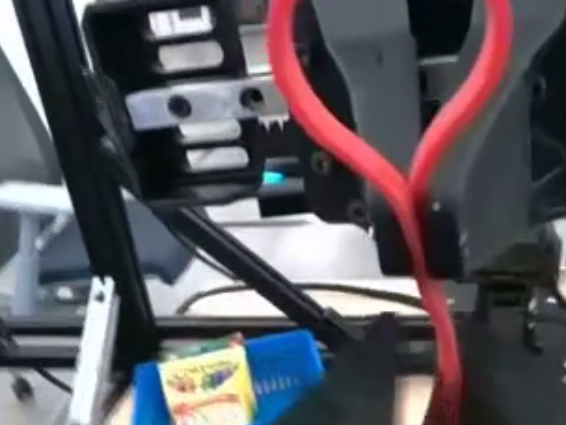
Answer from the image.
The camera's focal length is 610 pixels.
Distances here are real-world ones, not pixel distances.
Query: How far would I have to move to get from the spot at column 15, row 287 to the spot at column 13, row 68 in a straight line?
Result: 0.790 meters.
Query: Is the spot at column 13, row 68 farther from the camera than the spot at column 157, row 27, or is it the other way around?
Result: The spot at column 13, row 68.
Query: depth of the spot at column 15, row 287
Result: 1.617 meters.
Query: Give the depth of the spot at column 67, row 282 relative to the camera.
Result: 1.667 meters.
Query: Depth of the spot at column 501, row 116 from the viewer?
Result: 0.086 meters.
